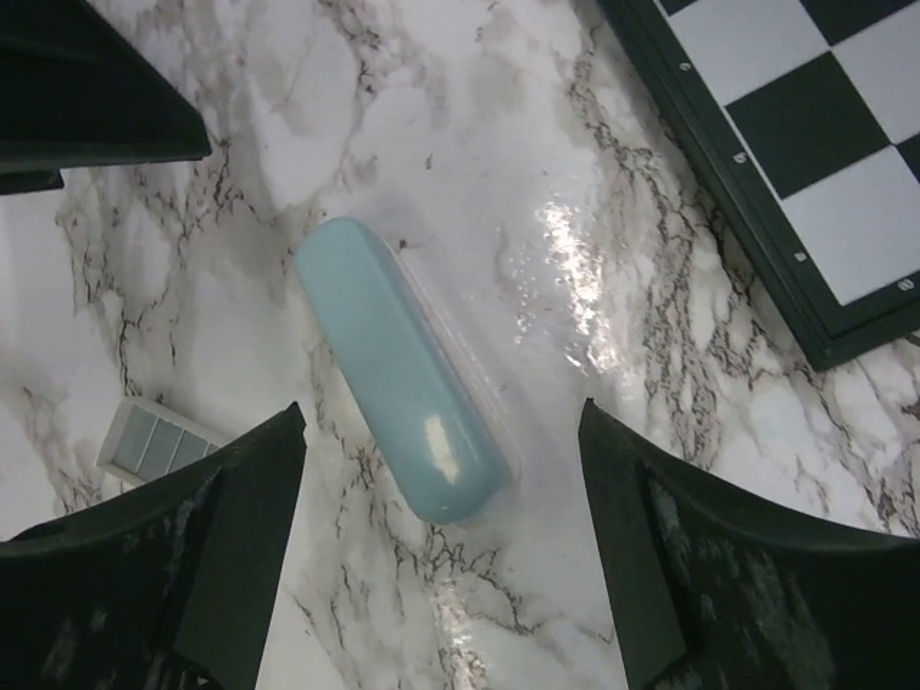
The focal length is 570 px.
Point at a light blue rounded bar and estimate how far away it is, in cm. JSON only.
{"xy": [446, 460], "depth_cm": 15.5}
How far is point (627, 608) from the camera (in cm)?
10.6
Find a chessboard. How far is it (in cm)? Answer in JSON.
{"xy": [787, 99], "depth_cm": 17.4}
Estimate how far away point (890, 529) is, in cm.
17.6
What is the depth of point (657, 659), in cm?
9.0
